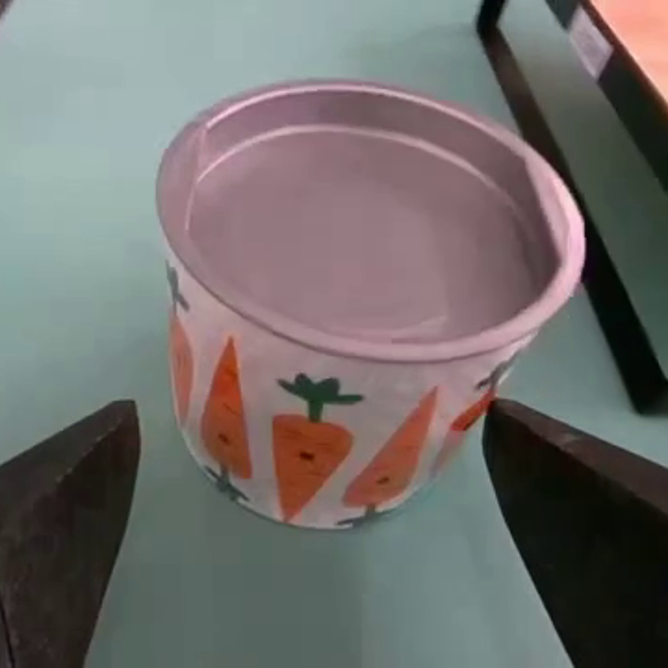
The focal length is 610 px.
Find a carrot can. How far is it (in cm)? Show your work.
Position in the image: (373, 221)
Opposite edges: (361, 82), (390, 511)
Size in the image = √((390 - 361)² + (511 - 82)²) = 430 px
Real size ≈ 7.9 cm
Distance = focal length · real size / size in the image = 610 · 7.9 / 430 = 11.2 cm
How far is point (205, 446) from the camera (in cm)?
11.4
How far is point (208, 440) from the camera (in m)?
0.110
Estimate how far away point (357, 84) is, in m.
0.110
